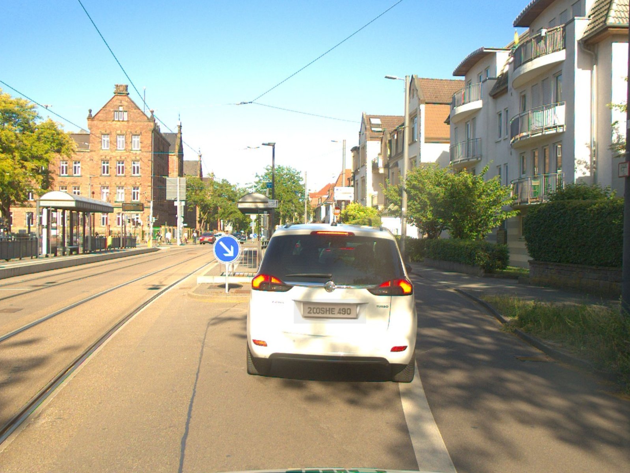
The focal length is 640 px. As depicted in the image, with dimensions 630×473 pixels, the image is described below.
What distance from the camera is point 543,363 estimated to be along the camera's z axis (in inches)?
324

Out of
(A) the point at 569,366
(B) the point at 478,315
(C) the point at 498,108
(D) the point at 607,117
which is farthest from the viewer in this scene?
(C) the point at 498,108

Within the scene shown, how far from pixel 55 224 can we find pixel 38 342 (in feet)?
84.5

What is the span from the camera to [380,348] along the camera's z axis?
6156 mm

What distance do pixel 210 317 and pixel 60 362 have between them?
4.14m

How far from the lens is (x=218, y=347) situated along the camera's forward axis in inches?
341

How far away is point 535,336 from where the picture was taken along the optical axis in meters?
9.98

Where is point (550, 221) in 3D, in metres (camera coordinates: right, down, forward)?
(6.57, -0.40, 17.85)

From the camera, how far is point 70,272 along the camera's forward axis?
24565 millimetres

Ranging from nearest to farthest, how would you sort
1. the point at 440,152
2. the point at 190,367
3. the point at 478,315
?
the point at 190,367, the point at 478,315, the point at 440,152

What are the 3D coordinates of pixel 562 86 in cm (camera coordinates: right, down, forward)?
(1009, -582, 2610)

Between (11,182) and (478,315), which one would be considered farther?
(11,182)

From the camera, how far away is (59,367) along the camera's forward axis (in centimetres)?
732

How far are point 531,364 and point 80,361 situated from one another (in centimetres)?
557

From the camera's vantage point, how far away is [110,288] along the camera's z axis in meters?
17.6

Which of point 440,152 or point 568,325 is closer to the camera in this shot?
point 568,325

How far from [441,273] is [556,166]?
274 inches

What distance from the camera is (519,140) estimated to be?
28.7 m

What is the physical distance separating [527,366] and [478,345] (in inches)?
62.6

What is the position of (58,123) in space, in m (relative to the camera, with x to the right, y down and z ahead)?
(-22.52, -9.43, 55.34)

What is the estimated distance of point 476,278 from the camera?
22893 mm

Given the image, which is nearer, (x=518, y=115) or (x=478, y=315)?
(x=478, y=315)

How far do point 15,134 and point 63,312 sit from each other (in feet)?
152
